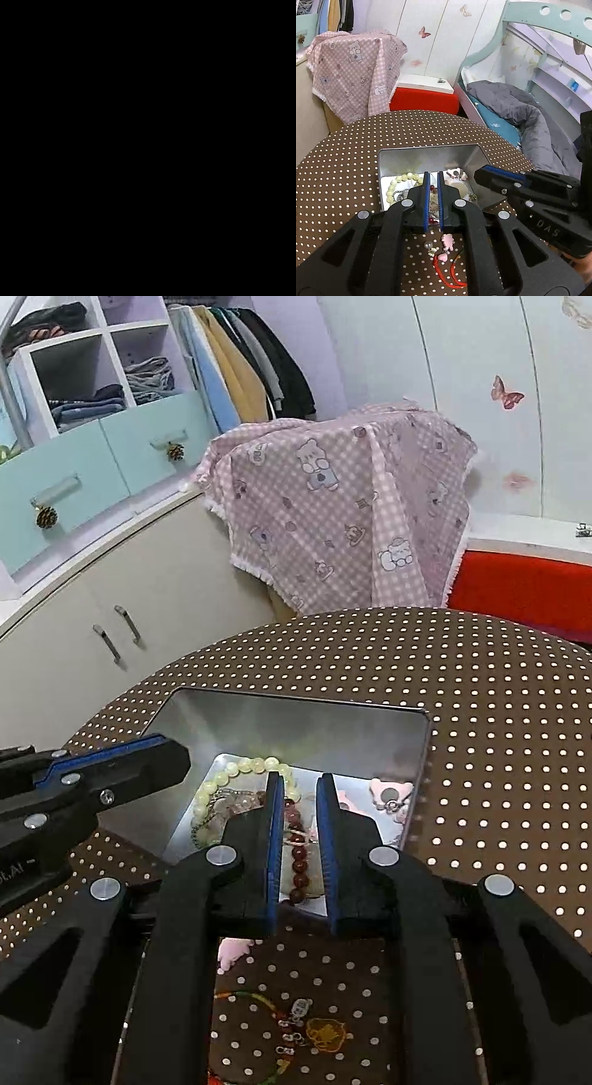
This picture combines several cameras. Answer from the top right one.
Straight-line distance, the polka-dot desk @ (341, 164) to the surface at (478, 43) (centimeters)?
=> 164.8 centimeters
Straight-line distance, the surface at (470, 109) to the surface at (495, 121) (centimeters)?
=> 28.0 centimeters
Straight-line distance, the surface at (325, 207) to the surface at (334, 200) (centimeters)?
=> 1.8 centimeters
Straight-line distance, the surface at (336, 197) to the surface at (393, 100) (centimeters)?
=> 118.1 centimeters
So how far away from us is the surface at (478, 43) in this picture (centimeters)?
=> 120.8 centimeters
